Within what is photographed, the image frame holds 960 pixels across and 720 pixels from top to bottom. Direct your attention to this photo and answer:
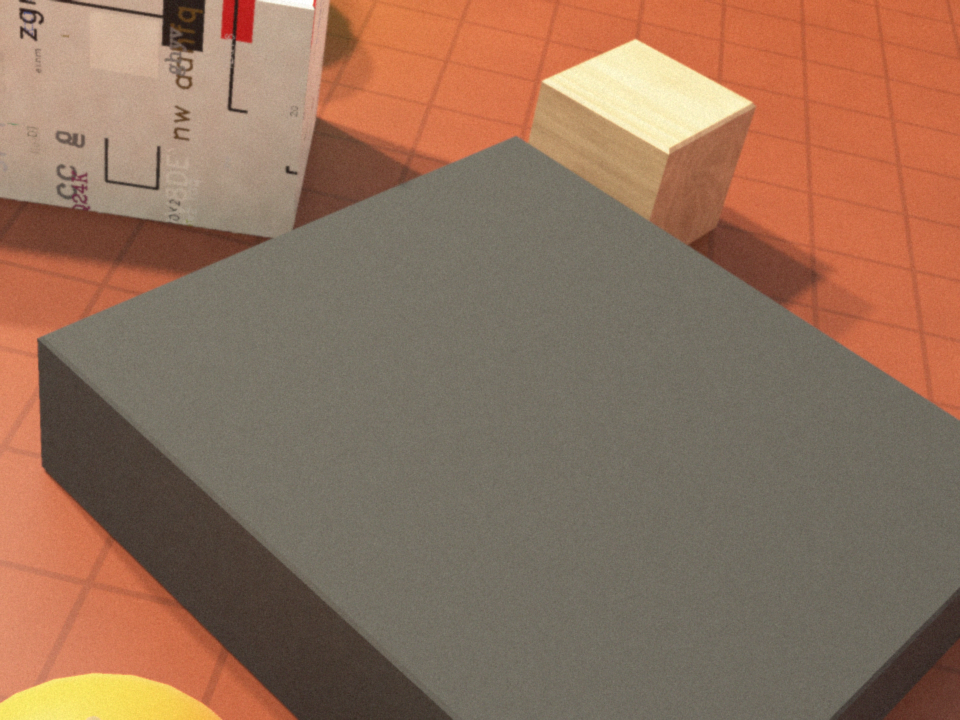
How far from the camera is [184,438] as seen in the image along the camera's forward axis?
293 millimetres

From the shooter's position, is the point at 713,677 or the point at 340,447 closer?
the point at 713,677

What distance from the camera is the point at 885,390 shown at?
34.4cm

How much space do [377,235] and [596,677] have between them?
0.449 feet

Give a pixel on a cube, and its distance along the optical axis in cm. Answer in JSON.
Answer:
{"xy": [646, 135], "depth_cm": 40.5}

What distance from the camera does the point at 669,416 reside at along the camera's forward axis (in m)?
0.324

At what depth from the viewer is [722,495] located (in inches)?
12.08

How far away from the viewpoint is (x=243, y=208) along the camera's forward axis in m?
0.410

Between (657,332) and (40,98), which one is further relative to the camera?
(40,98)

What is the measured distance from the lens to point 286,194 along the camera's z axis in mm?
406

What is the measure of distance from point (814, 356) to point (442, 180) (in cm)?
10.7

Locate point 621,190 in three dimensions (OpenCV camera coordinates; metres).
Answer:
(0.041, -0.049, 0.418)

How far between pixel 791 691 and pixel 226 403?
127 mm

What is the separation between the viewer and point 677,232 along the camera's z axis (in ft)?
1.434

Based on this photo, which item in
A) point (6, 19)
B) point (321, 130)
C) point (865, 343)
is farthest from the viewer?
point (321, 130)

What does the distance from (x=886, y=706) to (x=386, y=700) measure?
114mm

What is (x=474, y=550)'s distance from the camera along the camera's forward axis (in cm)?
28.3

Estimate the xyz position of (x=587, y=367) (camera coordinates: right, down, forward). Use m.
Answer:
(0.025, 0.002, 0.332)
